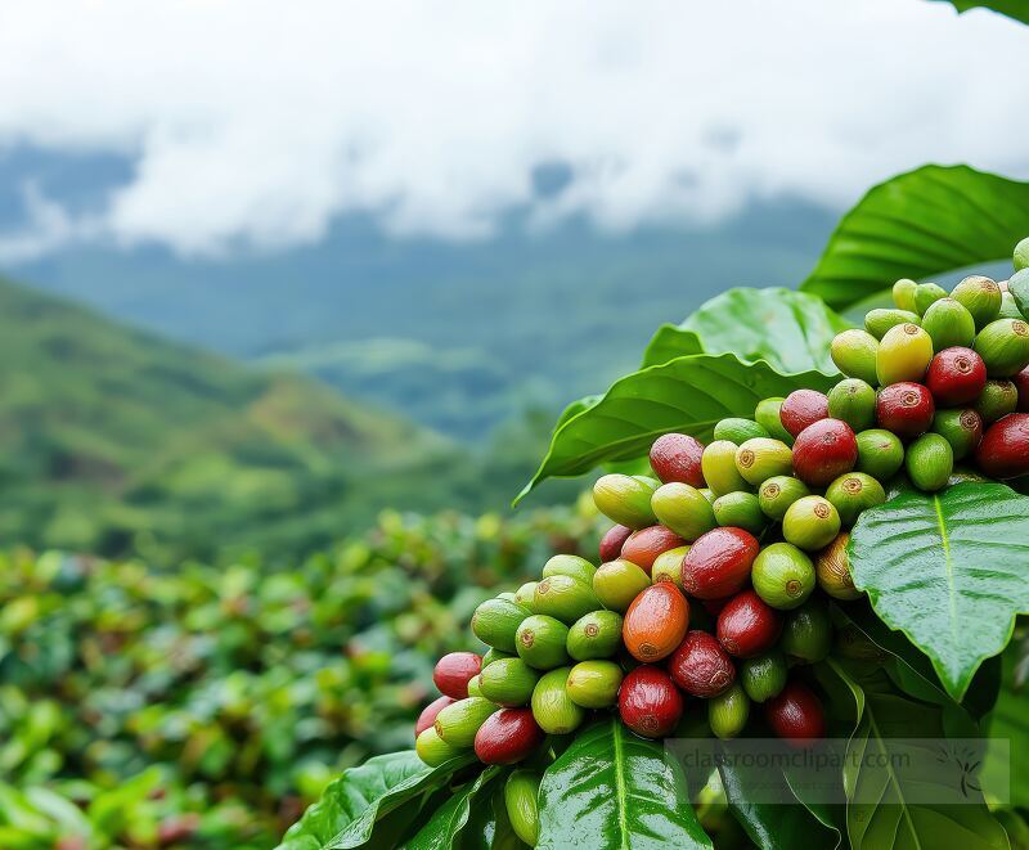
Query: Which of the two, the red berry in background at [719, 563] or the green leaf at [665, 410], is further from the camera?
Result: I think the green leaf.
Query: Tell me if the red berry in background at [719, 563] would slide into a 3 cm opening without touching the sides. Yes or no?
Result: Yes.
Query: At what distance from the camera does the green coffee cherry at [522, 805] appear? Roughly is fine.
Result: Roughly 28 cm.
